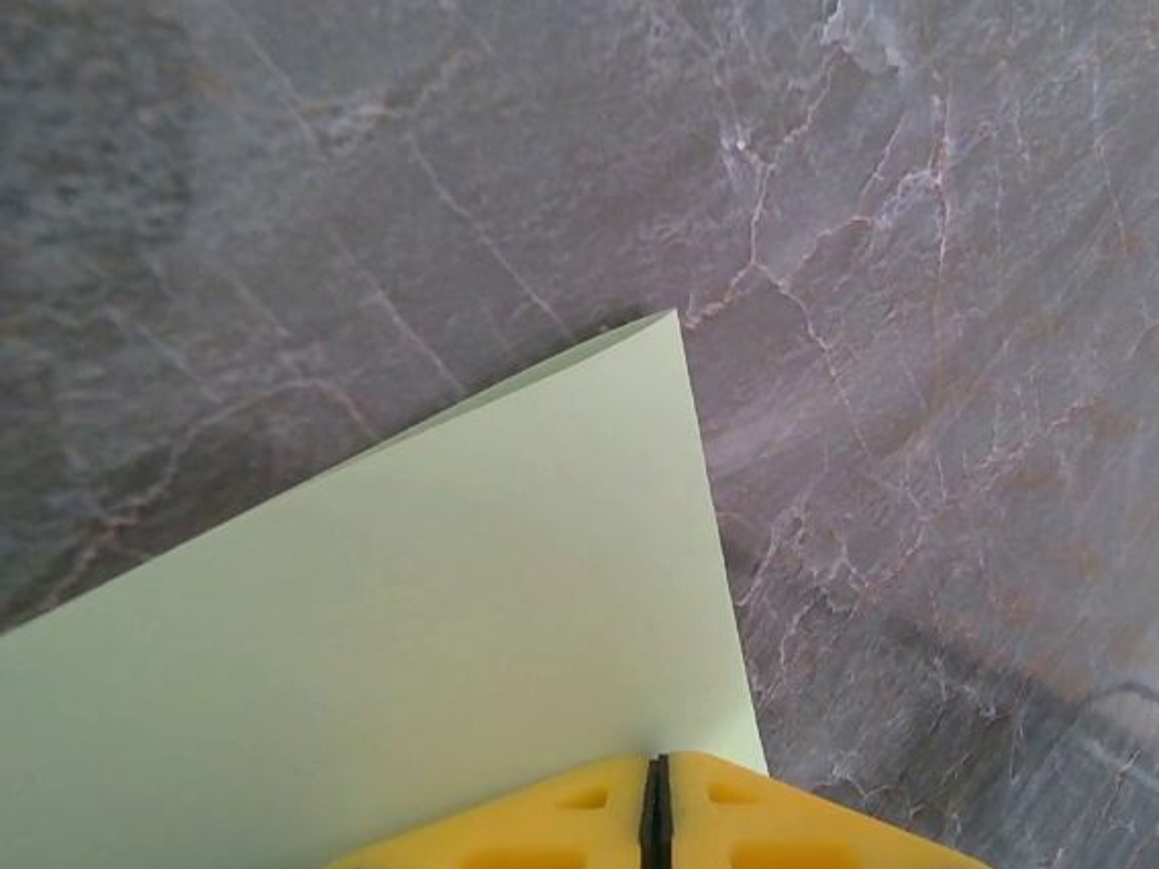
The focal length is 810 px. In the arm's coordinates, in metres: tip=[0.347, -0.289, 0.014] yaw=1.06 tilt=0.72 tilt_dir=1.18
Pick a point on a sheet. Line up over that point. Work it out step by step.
Sheet: at (368, 674)
Where the gripper would land: (648, 784)
Offset right in the image ≈ -0.030 m
Offset up in the image ≈ 0.030 m
Image right, in the arm's axes = (cos(yaw), sin(yaw)) = (cos(1.06), sin(1.06)) = (0.489, 0.872)
Image up, in the arm's axes = (-sin(yaw), cos(yaw)) = (-0.872, 0.489)
Move = offset right × image right + offset up × image up = -0.030 × (0.489, 0.872) + 0.030 × (-0.872, 0.489) = (-0.041, -0.011) m
Target = tip + move = (0.347, -0.289) + (-0.041, -0.011) = (0.306, -0.300) m
Length of the move = √((-0.041)² + (-0.011)²) = 0.042 m
Already lined up (within 0.02 m)? 0.042 ≥ 0.02, so no
